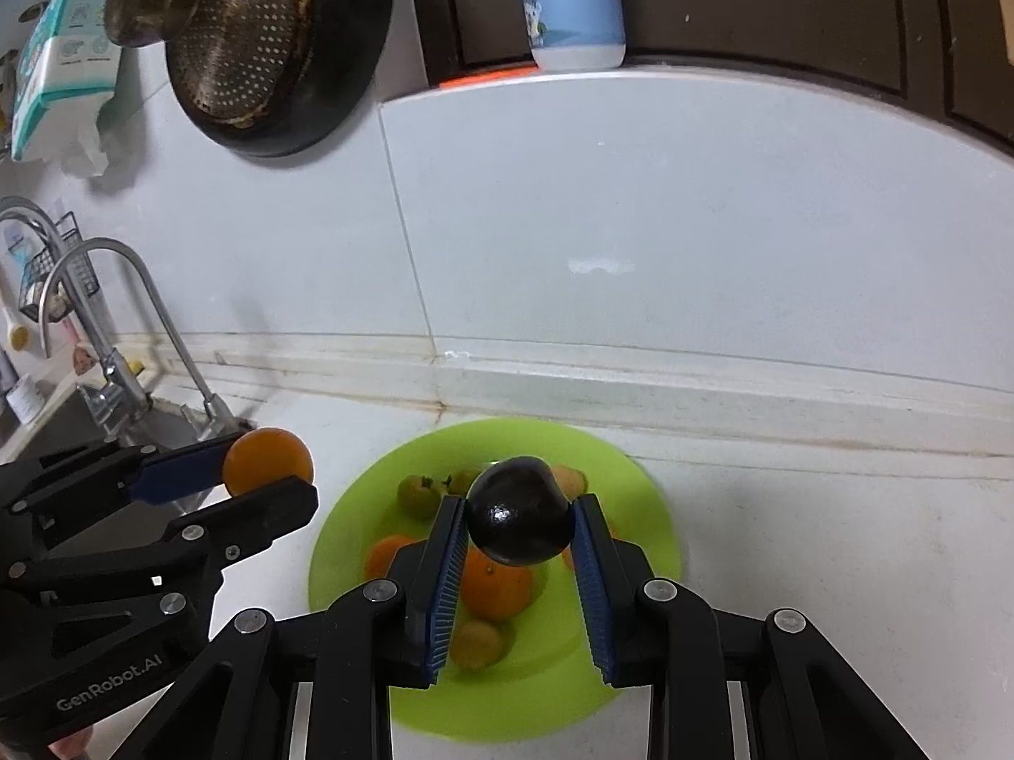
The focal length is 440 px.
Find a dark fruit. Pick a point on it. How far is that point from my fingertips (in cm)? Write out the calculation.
Where the fingertips would meet: pixel (522, 509), depth ≈ 12.9 cm
Dark fruit: pixel (520, 512), depth ≈ 10.4 cm
Forward = object depth − fingertip depth = 10.4 − 12.9 = -2.5 cm
Right of the fingertips ≈ -0.1 cm
Down from the fingertips ≈ -0.6 cm
Straight-line distance = √(forward² + right² + down²) = √((-2.5)² + (-0.1)² + (-0.6)²) = 2.6 cm
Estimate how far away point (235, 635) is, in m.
0.056
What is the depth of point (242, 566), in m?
0.255
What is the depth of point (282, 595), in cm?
23.7
